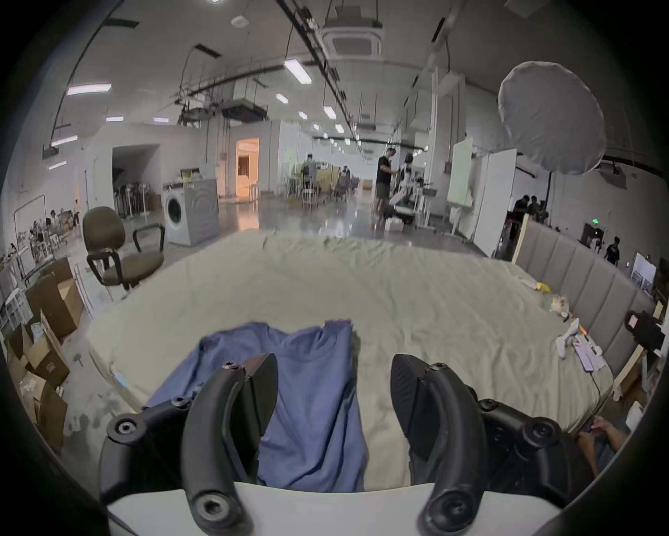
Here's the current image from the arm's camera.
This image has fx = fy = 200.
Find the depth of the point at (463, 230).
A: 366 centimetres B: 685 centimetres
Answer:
A
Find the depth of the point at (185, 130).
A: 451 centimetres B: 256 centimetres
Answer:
A
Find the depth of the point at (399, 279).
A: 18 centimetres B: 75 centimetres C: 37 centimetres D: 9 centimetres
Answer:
B
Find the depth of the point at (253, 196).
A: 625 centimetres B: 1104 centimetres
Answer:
A
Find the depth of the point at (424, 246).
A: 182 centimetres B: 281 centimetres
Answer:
B
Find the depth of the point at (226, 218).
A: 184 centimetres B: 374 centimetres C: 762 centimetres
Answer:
B
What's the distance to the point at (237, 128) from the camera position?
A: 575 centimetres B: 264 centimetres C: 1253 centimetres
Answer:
A
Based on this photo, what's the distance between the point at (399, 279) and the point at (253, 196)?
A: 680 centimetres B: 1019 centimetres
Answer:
A
